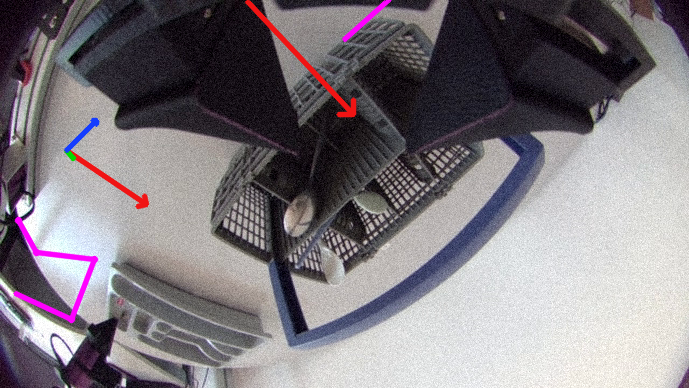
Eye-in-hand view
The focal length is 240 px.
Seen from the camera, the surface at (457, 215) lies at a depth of 18.3 inches.
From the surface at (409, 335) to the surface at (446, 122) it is 26.1 inches.
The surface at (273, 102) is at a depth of 3.1 inches.
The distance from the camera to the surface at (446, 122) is 2.6 inches.
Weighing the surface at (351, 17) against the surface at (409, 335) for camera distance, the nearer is the surface at (351, 17).
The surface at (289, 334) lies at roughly 6.1 inches from the camera.
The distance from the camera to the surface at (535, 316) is 16.6 inches.
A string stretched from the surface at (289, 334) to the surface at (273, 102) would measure 5.8 inches.
